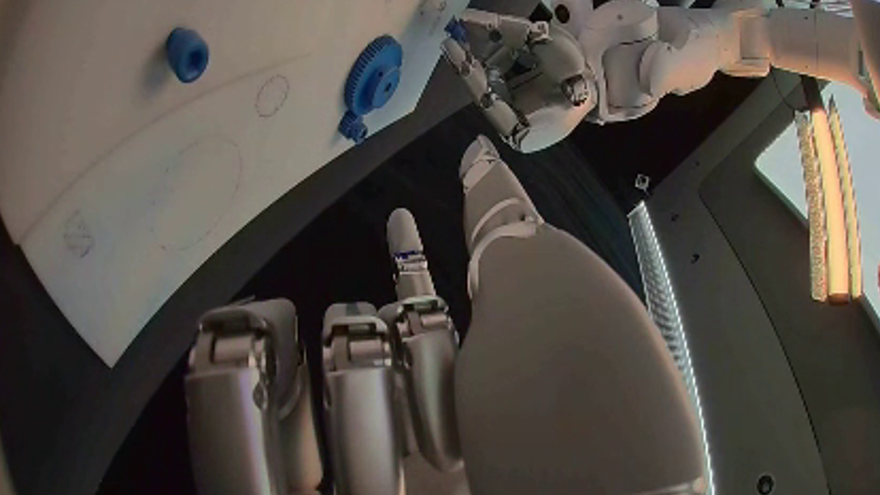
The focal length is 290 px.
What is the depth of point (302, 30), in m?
0.117
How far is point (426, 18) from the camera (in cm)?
22.6
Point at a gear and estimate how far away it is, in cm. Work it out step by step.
Location: (373, 77)
Opposite edges: (355, 116), (394, 38)
Apparent span = sqrt((394 - 355)^2 + (116 - 38)^2) = 87 px
Actual span ≈ 6.0 cm
Depth = focal length * actual span / apparent span = 290 * 6.0 / 87 = 20.0 cm
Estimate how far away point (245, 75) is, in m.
0.100
